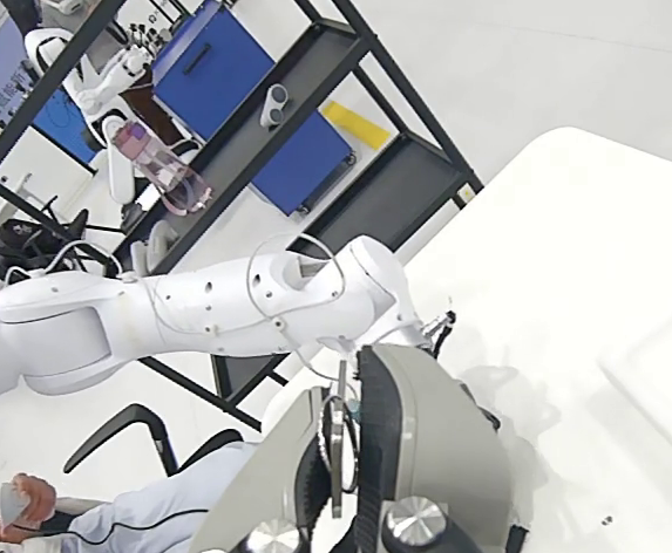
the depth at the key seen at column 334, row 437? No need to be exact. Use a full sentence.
The camera is separated from the key seen at column 334, row 437 by 0.11 meters.

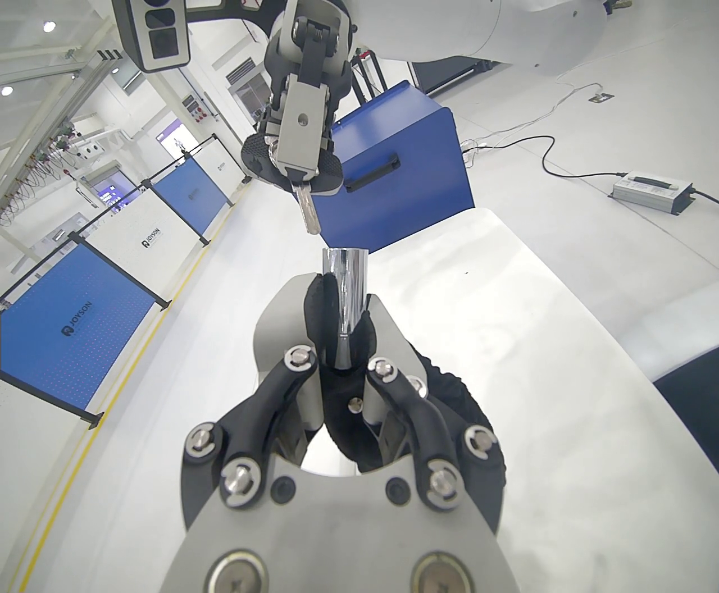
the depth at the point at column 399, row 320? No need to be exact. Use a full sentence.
The camera is separated from the point at column 399, row 320 by 0.52 meters.

